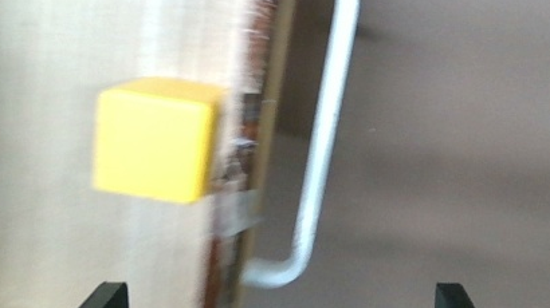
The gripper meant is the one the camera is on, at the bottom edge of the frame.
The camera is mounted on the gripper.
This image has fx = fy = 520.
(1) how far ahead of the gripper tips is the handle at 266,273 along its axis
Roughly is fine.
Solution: 100 mm
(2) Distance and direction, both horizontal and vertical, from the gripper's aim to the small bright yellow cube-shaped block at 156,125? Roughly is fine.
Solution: left: 64 mm / up: 46 mm
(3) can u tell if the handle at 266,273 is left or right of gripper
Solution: left
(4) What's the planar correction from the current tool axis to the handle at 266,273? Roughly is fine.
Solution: left: 16 mm / down: 34 mm
